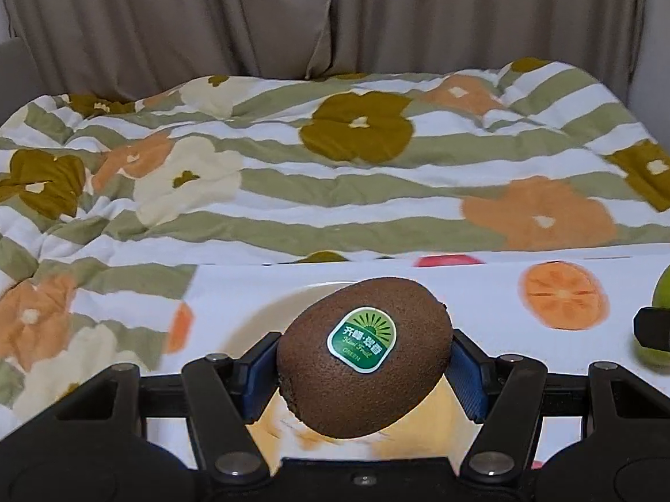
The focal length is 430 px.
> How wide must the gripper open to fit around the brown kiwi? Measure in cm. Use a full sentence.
The true width of the brown kiwi is 5.9 cm.
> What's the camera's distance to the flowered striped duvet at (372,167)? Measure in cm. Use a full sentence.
The estimated depth of the flowered striped duvet from the camera is 86.2 cm.
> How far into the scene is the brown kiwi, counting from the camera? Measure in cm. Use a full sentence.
In camera coordinates, the brown kiwi has a depth of 11.9 cm.
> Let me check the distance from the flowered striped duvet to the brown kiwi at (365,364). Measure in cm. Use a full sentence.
The actual distance between the flowered striped duvet and the brown kiwi is close to 76.7 cm.
